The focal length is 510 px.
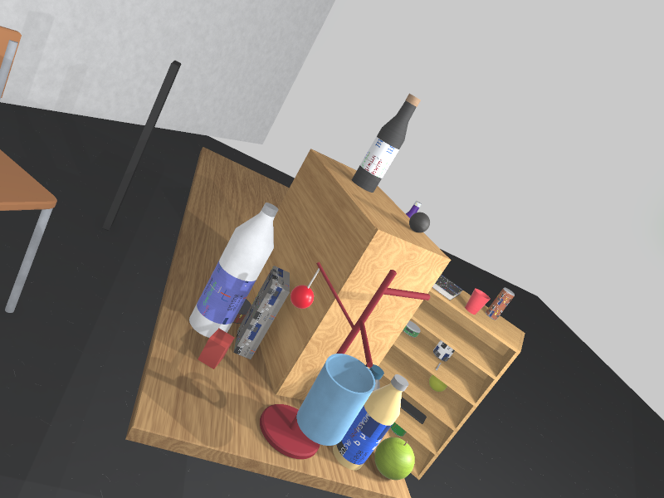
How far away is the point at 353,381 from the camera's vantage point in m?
0.763

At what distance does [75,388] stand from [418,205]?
147.6cm

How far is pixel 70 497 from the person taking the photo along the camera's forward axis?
52.55 inches

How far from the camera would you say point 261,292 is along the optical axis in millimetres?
1099

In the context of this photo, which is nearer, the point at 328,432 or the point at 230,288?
the point at 328,432

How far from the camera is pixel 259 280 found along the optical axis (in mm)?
1282

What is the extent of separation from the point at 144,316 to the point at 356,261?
58.66 inches

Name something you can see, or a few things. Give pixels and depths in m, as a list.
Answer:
- bottle [385,147]: 1.142 m
- block [216,349]: 0.994 m
- ball [301,296]: 0.903 m
- box [262,312]: 1.055 m

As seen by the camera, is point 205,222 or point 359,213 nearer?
point 359,213

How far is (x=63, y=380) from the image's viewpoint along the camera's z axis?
1648mm

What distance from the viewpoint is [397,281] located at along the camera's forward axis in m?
0.989

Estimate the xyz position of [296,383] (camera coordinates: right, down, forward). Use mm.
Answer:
(-72, 273, 1040)

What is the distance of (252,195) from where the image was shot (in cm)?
208.4

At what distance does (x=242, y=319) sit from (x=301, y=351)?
9.48 inches

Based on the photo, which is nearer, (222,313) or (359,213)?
(359,213)

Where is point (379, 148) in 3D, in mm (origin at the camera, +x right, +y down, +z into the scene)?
(107, -225, 1146)

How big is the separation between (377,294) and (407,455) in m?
0.345

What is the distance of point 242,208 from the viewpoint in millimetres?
1888
